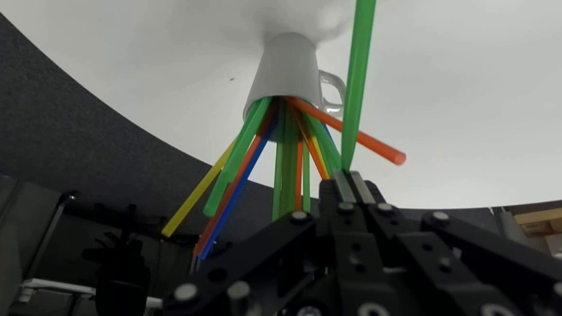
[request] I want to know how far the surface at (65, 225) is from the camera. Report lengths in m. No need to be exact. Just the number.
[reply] 3.2
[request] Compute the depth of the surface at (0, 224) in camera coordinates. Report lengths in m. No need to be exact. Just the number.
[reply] 2.5
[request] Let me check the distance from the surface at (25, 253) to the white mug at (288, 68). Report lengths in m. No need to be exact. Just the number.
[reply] 3.0
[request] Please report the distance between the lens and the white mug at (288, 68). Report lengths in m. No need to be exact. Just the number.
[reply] 0.3
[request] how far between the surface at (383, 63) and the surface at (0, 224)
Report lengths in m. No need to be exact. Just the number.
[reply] 3.1
